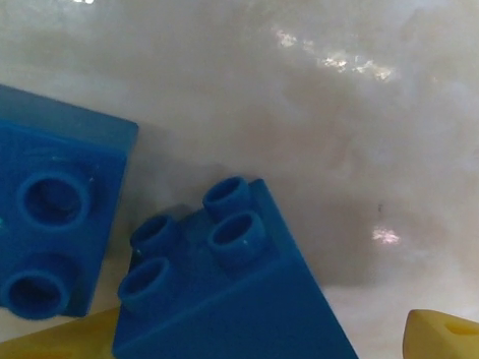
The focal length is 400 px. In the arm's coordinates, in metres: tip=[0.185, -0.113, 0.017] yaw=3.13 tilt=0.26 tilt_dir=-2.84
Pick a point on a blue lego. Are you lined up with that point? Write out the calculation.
Blue lego: pixel (42, 161)
Going straight down, the gripper lands at: (277, 328)
Offset right in the picture ≈ -0.040 m
Offset up in the picture ≈ 0.047 m
Picture right, in the arm's axes = (cos(yaw), sin(yaw)) = (cos(3.13), sin(3.13)) = (-1.000, 0.012)
Picture up, in the arm's axes = (-sin(yaw), cos(yaw)) = (-0.012, -1.000)
Move = offset right × picture right + offset up × picture up = -0.040 × (-1.000, 0.012) + 0.047 × (-0.012, -1.000) = (0.039, -0.047) m
Target = tip + move = (0.185, -0.113) + (0.039, -0.047) = (0.224, -0.160) m
Length of the move = √(0.039² + (-0.047)²) = 0.061 m
Lined up (within 0.02 m)? 0.061 ≥ 0.02, so no
